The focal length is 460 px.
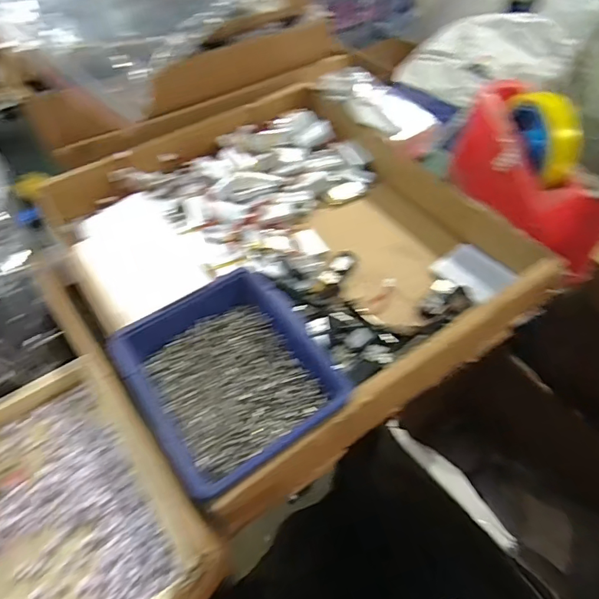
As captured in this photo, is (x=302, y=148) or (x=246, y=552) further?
(x=246, y=552)

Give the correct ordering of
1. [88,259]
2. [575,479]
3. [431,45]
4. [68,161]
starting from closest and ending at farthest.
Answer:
1. [88,259]
2. [68,161]
3. [575,479]
4. [431,45]

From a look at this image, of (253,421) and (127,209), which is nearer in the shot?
(253,421)

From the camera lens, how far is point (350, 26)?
169.5cm

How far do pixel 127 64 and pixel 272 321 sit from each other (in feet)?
0.96

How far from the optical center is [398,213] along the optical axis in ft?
1.68

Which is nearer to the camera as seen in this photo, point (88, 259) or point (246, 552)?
point (88, 259)

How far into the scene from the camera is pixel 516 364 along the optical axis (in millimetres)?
814

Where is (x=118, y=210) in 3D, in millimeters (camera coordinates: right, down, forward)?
(-188, -93, 478)

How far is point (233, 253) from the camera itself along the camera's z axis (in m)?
0.44

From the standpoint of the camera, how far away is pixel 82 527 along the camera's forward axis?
0.30m

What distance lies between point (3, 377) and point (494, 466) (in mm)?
929

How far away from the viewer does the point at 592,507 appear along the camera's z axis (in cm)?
77.0

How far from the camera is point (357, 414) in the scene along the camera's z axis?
312mm

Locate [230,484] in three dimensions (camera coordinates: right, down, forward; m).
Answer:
(-0.043, 0.115, 0.285)

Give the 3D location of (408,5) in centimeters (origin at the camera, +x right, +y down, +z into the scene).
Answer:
(38.9, -104.8, 163.2)

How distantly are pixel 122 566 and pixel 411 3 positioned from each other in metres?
1.88

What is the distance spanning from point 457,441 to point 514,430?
0.22 m

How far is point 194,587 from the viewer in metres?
0.26

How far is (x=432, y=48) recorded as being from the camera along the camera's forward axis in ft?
4.16

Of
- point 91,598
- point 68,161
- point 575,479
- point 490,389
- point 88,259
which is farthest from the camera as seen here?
point 490,389

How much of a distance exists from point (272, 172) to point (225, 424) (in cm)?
30.8

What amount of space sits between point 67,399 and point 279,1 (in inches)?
18.17
